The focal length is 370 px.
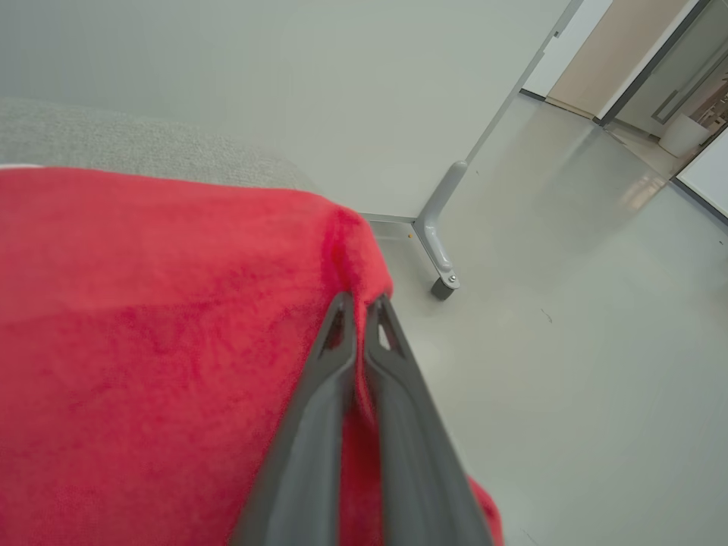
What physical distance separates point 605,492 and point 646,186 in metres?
2.482

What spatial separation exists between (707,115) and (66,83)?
4.644 metres

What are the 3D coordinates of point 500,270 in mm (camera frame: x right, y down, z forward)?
(391, -7, 1094)

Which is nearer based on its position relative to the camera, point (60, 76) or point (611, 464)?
point (60, 76)

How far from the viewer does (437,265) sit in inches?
33.54

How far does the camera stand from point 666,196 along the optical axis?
2.534 metres

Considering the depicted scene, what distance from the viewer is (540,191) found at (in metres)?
1.663

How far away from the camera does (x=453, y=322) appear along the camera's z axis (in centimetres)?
85.8

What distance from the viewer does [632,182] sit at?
243.4 centimetres

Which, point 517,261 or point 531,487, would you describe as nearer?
point 531,487

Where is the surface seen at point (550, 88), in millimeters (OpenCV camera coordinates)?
(1551, -1540, 3153)

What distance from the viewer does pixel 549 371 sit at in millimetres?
875

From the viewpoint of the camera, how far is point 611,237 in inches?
63.87

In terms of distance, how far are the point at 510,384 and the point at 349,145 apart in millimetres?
582

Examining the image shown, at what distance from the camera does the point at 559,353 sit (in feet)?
3.082

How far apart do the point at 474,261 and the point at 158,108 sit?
84.9 cm

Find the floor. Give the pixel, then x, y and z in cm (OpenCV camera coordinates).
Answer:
[581,342], at (57.3, 18.4, 101.0)

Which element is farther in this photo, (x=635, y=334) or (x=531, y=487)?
(x=635, y=334)
